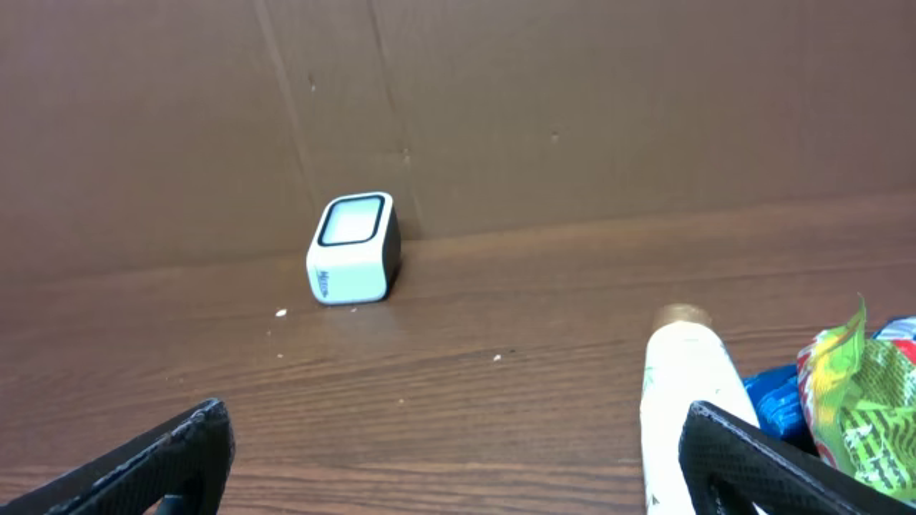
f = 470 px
Do we move right or left to line up with the green packet near (x=856, y=369)?
=> right
Find the distance between the green packet near (x=856, y=369) and the camera. A rough figure will do.
=> 23 cm
